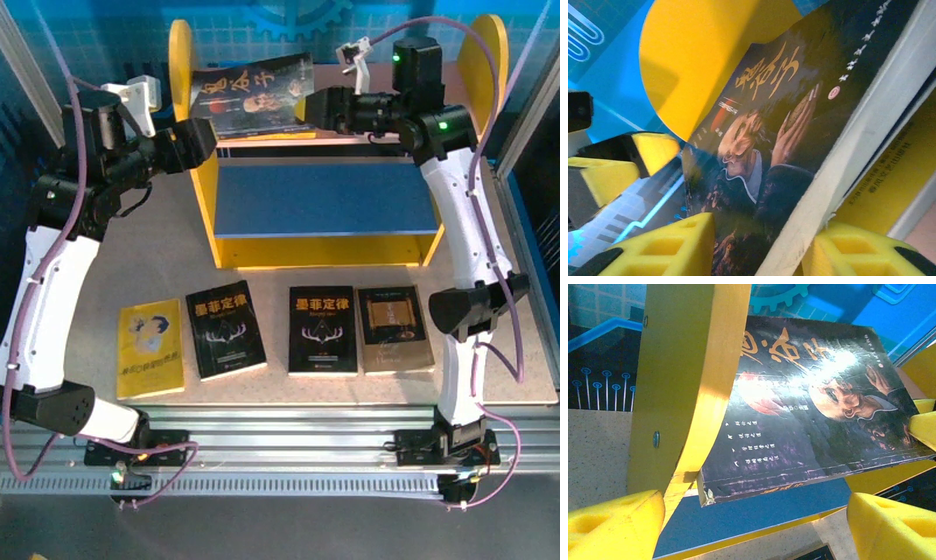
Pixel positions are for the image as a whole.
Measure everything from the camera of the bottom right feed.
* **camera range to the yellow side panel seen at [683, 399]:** 9 centimetres
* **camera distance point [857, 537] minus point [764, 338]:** -9 centimetres
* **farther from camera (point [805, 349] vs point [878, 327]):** point [878, 327]
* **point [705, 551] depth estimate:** 46 centimetres
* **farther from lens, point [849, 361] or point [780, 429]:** point [849, 361]
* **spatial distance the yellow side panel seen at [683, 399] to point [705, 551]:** 47 centimetres
